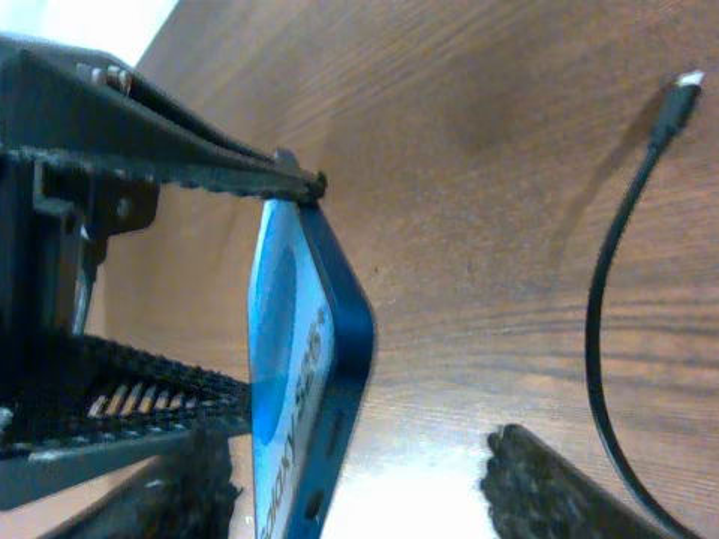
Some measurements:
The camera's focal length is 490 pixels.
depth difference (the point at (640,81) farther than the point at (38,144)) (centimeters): 8
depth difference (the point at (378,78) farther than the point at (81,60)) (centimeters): 18
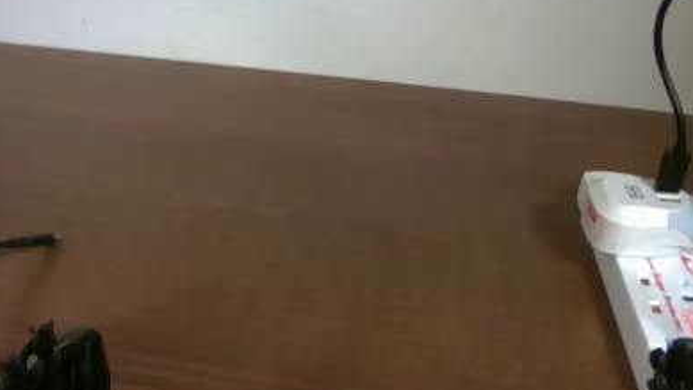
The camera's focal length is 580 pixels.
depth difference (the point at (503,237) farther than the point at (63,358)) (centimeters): 32
